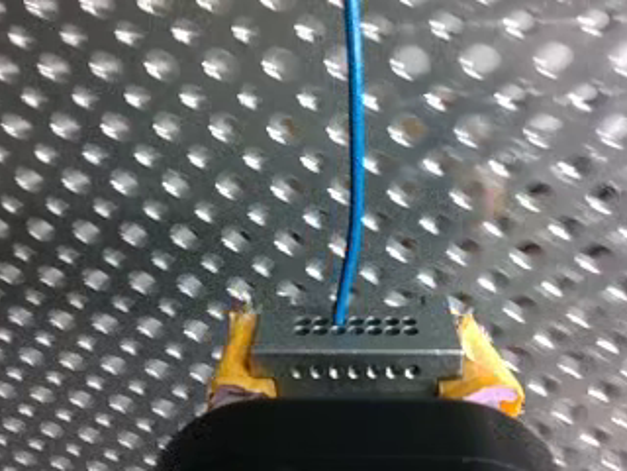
**Is the spot at pixel <308, 373> located more distant from the camera compared to the spot at pixel <144, 346>?
a: No b: Yes**
a

**For the log: distance between the spot at pixel <46, 236> and the spot at pixel <224, 440>?
a: 348 mm b: 184 mm**
b

**Which is nearest the camera out of the spot at pixel <46, 236> and the spot at pixel <461, 108>?
a: the spot at pixel <461, 108> b: the spot at pixel <46, 236>**
a

